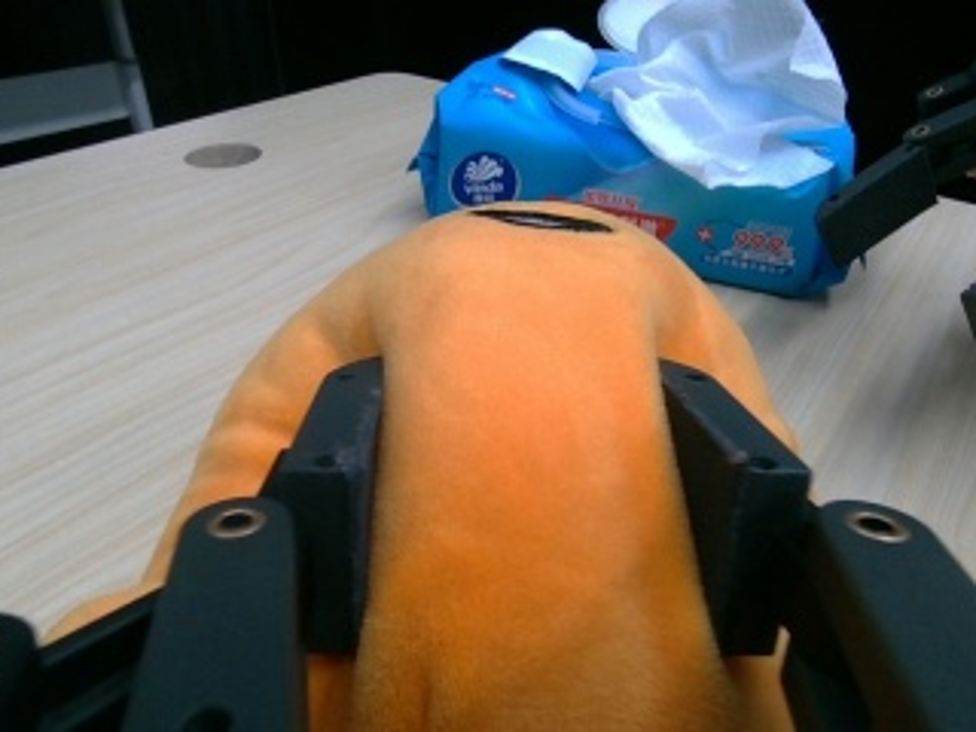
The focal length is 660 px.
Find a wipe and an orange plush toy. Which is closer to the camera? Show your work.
Wipe: pixel (730, 83), depth ≈ 30.0 cm
Orange plush toy: pixel (520, 309), depth ≈ 9.8 cm
Depths: 9.8 < 30.0
Closer to the camera: orange plush toy
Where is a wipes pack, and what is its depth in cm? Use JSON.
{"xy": [532, 141], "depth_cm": 30.8}
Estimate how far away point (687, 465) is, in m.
0.085
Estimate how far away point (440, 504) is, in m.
0.080
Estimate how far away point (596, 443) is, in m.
0.085
